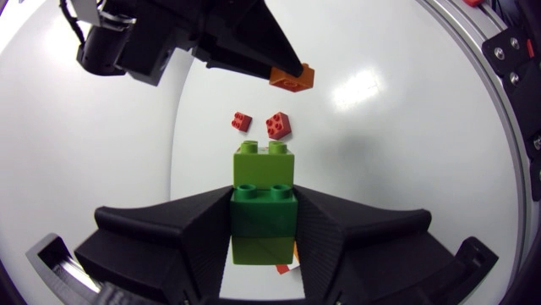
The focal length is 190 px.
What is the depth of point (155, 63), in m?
0.111
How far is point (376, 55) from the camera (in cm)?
20.5
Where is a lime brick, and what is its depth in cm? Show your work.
Pixel: (264, 164)
Edges: (233, 165), (293, 165)
Span in the image = 293 - 233 = 60 px
True span ~ 3.0 cm
Depth = focal length * true span / span in the image = 190 * 3.0 / 60 = 9.5 cm
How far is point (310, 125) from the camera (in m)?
0.266
